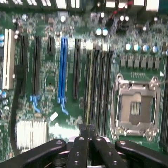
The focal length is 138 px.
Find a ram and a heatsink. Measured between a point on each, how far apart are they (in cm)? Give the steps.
Ram: at (89, 88), depth ≈ 21.3 cm
Heatsink: at (31, 131), depth ≈ 20.9 cm
Offset in the image plane ≈ 11.0 cm
Depth offset = 21.3 - 20.9 = 0.4 cm
Total distance = √(offset in the image plane² + depth offset²) = √(11.0² + 0.4²) = 11.0 cm
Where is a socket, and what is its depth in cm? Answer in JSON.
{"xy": [136, 108], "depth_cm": 21.4}
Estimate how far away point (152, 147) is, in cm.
21.9
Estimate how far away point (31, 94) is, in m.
0.209
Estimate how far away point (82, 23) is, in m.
0.212
